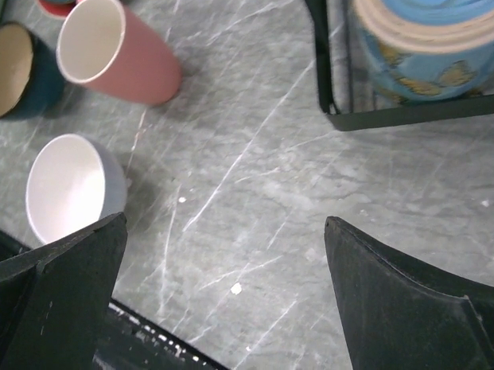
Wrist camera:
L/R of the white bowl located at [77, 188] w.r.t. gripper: left
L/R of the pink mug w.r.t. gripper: left
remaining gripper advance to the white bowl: 160 mm
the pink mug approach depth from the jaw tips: 179 mm
